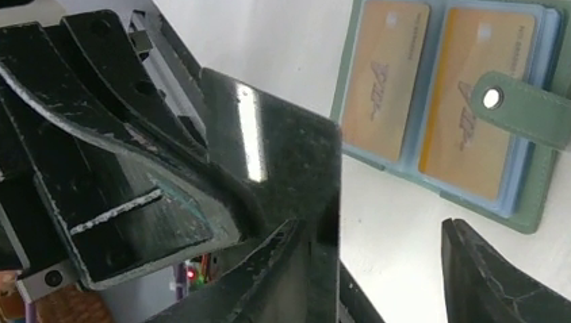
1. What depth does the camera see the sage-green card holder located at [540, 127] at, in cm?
22.6 centimetres
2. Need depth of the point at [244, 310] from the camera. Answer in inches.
3.5 inches
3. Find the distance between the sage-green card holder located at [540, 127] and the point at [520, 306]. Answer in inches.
6.4 inches
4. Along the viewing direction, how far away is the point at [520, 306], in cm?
8.3 centimetres
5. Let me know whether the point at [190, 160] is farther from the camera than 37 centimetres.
No
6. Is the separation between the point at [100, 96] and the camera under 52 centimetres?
Yes
